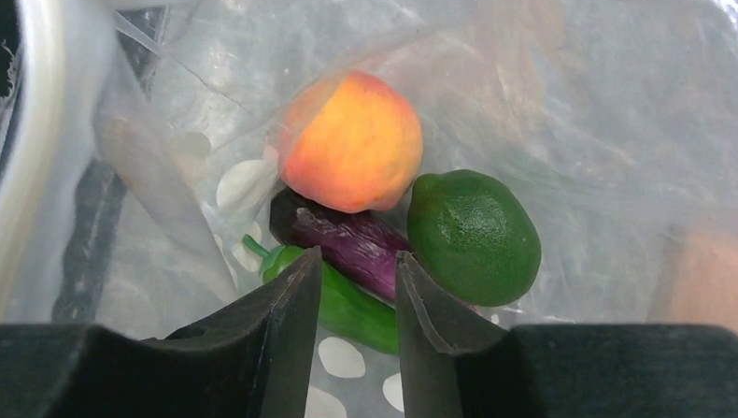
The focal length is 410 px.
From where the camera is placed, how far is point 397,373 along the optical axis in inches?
10.64

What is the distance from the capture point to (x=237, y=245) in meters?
0.261

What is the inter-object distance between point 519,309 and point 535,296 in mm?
15

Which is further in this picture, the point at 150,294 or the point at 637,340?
the point at 150,294

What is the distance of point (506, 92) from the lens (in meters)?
0.282

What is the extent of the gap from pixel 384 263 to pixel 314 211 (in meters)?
0.047

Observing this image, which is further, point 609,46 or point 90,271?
point 609,46

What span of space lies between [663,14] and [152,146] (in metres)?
0.373

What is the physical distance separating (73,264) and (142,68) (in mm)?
129

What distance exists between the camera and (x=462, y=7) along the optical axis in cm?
28.0

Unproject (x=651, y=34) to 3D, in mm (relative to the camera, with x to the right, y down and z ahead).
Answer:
(208, -129, 294)

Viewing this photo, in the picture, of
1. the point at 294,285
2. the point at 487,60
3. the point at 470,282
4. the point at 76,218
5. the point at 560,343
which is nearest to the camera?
the point at 560,343

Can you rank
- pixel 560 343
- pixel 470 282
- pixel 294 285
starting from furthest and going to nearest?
1. pixel 470 282
2. pixel 294 285
3. pixel 560 343

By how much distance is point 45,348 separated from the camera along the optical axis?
0.106 ft

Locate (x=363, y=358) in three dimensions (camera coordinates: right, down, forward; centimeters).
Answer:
(-0.3, 9.9, 26.8)

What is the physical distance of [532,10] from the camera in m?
0.285

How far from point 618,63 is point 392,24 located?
16.8cm

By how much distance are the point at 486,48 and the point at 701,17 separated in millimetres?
171

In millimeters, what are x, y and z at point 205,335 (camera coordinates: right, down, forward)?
(-29, 22, 72)

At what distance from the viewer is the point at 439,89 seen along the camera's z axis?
0.277 metres

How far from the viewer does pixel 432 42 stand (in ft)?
0.910

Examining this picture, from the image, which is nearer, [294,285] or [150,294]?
[294,285]

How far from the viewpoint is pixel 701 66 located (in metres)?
0.298
